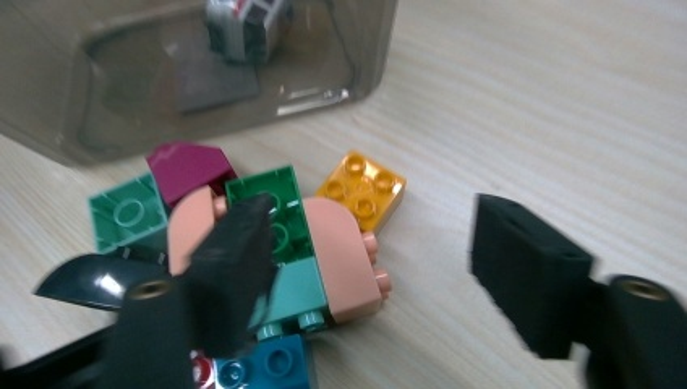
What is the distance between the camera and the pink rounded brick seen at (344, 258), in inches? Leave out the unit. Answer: 5.3
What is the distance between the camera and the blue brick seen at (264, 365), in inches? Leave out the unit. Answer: 4.7
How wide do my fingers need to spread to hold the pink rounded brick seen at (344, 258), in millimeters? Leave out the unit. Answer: 19
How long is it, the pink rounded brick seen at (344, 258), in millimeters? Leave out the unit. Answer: 45
